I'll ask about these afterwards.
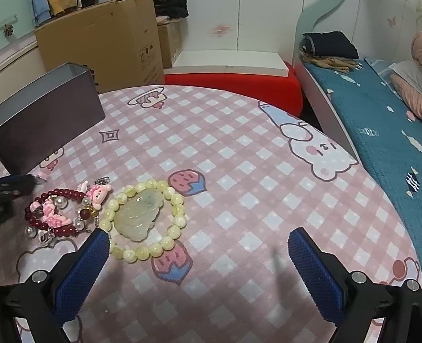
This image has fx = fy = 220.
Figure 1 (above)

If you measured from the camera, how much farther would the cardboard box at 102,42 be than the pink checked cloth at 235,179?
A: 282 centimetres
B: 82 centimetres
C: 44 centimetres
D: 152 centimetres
C
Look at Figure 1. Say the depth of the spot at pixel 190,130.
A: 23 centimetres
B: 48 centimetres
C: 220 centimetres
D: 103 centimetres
A
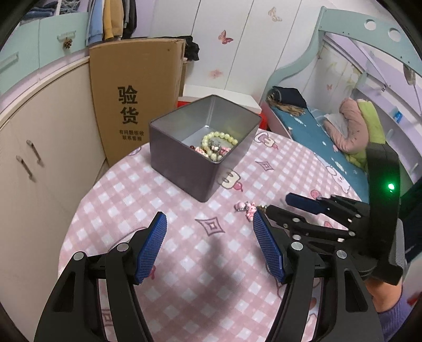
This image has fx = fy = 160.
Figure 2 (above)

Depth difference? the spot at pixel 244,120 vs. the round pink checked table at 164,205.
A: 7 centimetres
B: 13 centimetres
A
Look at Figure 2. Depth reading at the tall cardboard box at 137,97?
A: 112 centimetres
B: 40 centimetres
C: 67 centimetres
C
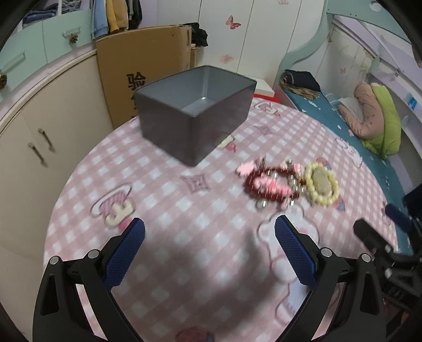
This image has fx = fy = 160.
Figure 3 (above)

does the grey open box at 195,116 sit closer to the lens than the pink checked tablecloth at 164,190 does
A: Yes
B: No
A
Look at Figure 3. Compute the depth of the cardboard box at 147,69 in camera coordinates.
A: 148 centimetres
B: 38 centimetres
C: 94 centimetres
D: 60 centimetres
D
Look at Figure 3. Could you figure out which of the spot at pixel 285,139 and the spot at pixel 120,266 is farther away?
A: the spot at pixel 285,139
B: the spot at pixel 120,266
A
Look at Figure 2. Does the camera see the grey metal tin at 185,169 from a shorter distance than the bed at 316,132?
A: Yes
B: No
A
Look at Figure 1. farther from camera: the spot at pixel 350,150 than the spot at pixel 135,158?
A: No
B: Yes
B
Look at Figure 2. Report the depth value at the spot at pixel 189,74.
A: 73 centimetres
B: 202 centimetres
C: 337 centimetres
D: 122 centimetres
D
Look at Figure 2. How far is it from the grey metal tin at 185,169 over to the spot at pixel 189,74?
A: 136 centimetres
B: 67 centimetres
A
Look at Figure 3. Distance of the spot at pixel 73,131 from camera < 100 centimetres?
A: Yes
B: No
A
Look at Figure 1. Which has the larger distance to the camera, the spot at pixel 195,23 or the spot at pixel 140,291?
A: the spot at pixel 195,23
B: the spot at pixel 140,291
A
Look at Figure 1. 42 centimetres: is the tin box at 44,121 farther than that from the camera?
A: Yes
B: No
B
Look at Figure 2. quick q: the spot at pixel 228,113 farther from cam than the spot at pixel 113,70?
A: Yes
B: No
B
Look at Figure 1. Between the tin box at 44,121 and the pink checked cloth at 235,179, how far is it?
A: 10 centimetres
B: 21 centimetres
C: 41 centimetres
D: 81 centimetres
B
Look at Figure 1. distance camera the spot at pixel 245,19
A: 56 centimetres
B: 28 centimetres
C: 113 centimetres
C
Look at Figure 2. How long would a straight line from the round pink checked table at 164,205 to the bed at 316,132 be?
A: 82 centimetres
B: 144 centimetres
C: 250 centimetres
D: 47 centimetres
B
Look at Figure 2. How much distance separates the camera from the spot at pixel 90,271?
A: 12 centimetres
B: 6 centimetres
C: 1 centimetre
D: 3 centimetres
B
